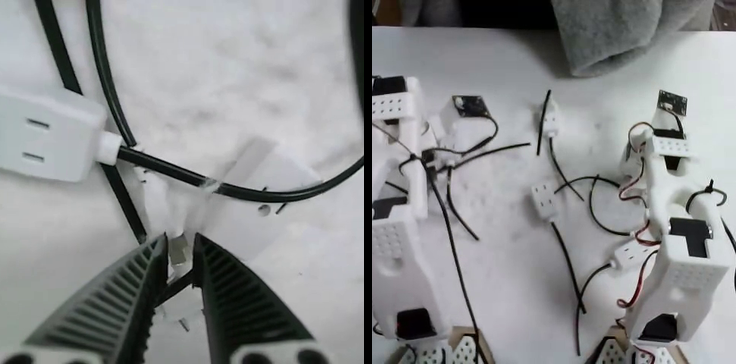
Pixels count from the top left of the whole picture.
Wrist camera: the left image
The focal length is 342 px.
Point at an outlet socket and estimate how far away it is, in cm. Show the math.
Pixel: (18, 136)
Endpoints: (15, 171), (27, 87)
Apparent size = √((27 - 15)² + (171 - 87)²) = 85 px
True size ≈ 3.1 cm
Depth = focal length · true size / apparent size = 342 · 3.1 / 85 = 12.5 cm
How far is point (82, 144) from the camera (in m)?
0.127
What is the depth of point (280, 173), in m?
0.150
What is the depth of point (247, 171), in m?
0.153
